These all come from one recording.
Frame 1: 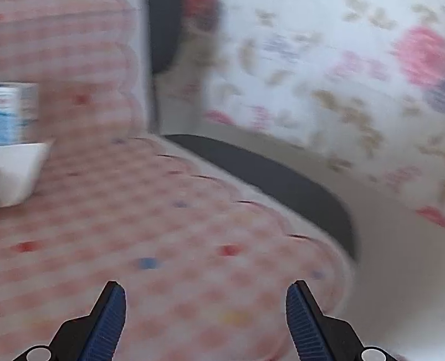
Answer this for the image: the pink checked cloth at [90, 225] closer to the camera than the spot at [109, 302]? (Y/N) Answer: N
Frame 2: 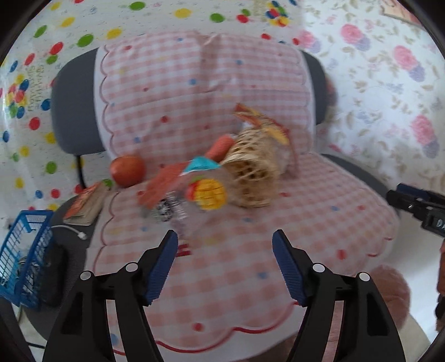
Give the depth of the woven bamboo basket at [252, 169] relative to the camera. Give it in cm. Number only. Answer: 21.2
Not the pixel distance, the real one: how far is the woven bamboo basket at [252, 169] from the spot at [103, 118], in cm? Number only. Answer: 33.2
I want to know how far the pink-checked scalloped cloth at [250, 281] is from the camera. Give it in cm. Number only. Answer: 16.1
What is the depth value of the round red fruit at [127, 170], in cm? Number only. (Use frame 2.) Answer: 31.6
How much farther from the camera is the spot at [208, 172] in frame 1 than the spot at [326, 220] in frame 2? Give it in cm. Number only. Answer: 18.3
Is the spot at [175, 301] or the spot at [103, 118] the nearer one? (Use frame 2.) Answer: spot at [175, 301]
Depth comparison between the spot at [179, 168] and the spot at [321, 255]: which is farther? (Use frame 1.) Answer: spot at [179, 168]
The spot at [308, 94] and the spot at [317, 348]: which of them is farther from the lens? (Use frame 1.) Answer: spot at [308, 94]
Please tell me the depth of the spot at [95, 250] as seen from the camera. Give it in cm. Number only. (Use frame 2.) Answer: 18.7
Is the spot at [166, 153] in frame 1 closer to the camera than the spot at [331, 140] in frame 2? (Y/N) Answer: Y
